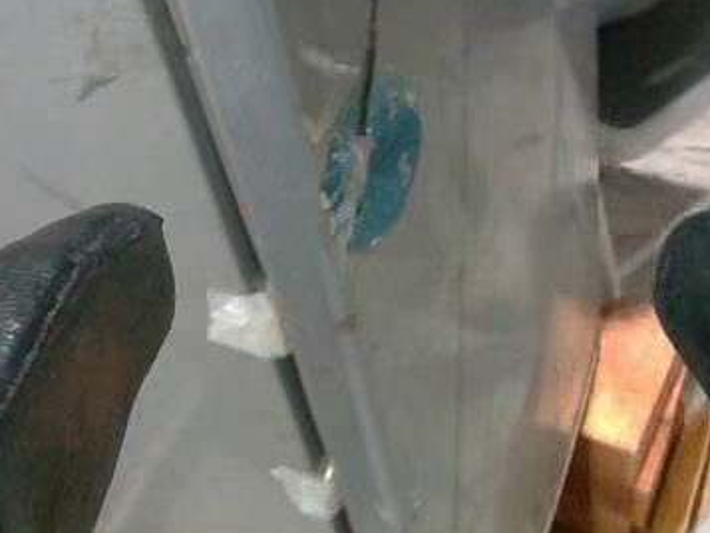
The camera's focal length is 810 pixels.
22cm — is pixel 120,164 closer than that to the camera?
no
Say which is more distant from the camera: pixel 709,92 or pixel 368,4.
pixel 709,92
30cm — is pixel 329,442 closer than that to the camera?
no
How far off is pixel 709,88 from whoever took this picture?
91cm
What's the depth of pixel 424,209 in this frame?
39cm
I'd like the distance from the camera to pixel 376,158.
34cm
